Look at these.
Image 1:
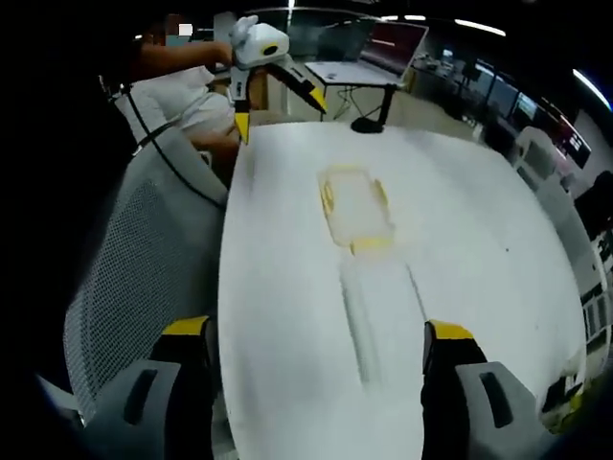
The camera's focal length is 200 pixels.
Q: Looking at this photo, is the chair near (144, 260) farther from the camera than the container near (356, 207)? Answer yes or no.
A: No.
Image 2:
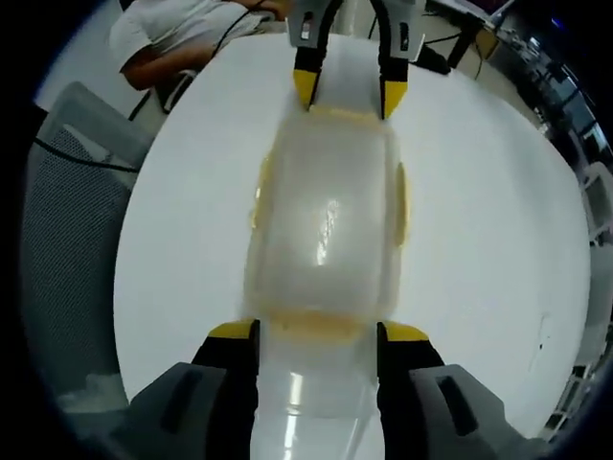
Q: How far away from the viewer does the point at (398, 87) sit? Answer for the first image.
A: 47.4 centimeters.
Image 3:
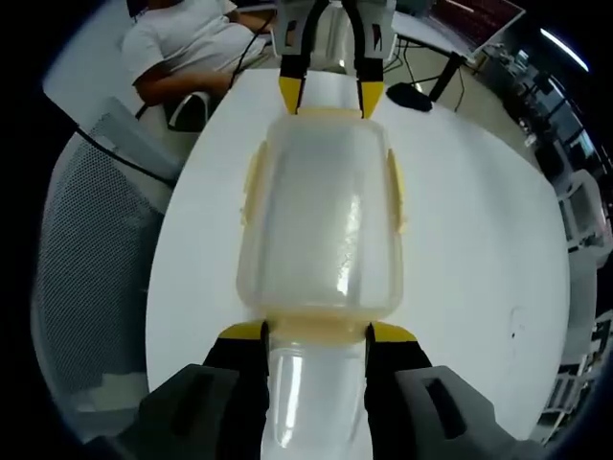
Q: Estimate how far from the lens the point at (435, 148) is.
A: 28.5 centimeters.
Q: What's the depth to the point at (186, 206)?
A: 22.2 centimeters.
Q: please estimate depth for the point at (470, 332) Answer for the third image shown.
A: 19.9 centimeters.
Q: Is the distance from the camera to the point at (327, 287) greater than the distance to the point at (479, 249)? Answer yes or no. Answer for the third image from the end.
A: No.
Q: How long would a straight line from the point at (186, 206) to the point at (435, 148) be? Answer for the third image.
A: 39.7 centimeters.
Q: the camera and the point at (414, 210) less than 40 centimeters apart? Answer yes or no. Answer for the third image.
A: Yes.
